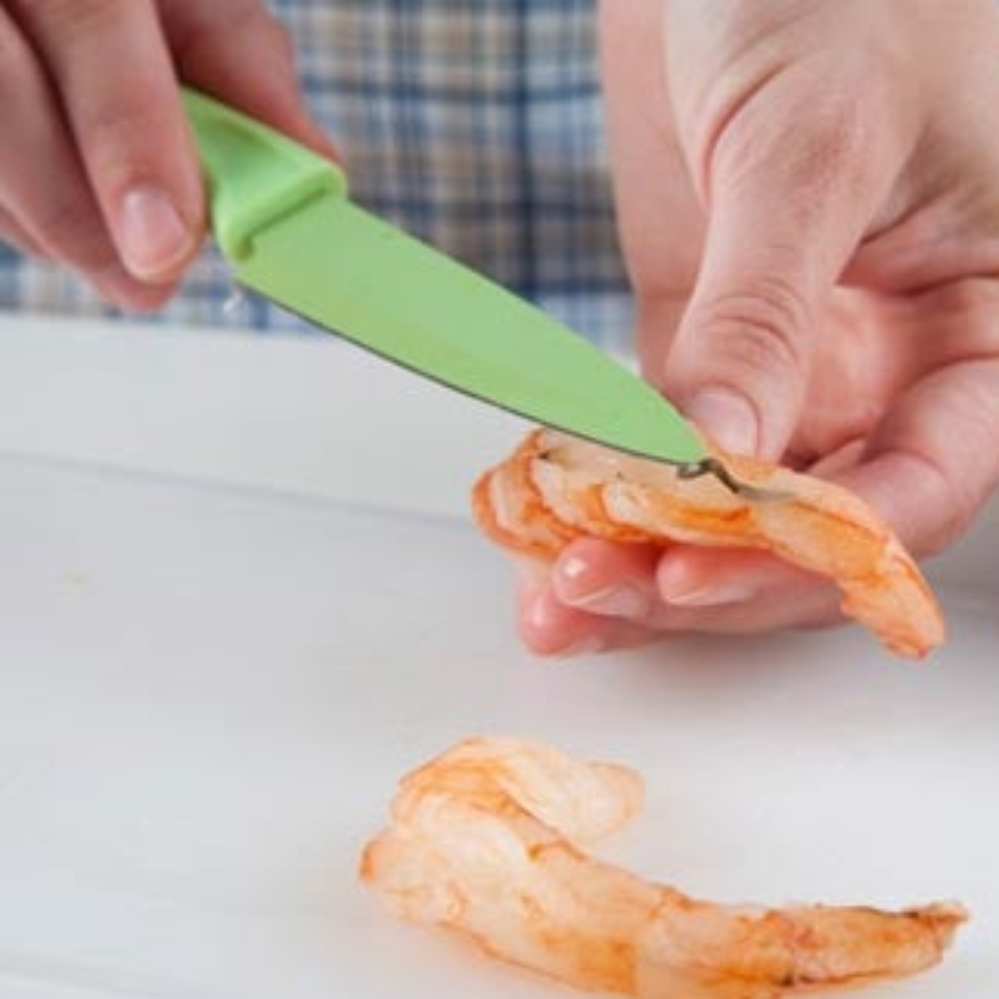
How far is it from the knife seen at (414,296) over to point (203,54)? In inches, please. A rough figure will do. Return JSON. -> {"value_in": 8}
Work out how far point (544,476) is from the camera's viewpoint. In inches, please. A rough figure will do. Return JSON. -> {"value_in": 32}
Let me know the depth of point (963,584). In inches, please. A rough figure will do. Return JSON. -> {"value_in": 36}
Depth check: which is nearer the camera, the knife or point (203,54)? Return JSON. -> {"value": "knife"}
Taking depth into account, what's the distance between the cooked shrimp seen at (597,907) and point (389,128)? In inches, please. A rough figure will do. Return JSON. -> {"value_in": 17}
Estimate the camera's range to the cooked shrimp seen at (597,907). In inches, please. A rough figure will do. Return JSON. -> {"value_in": 29}
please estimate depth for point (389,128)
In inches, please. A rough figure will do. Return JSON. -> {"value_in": 44}
